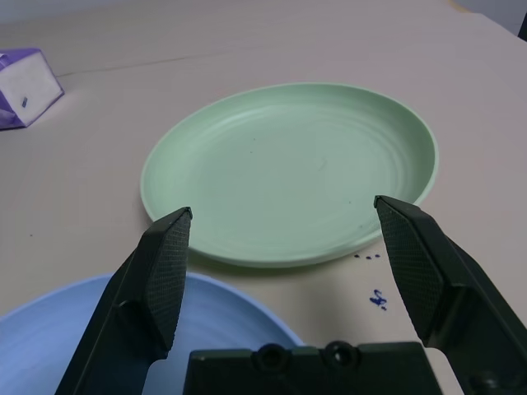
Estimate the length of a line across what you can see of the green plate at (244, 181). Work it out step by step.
Real span ≈ 18.1 cm
Opposite edges: (141, 194), (437, 157)
Span in pixels = sqrt((437 - 141)^2 + (194 - 157)^2) = 298 px
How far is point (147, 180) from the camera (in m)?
0.21
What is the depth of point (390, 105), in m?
0.24
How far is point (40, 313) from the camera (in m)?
0.15
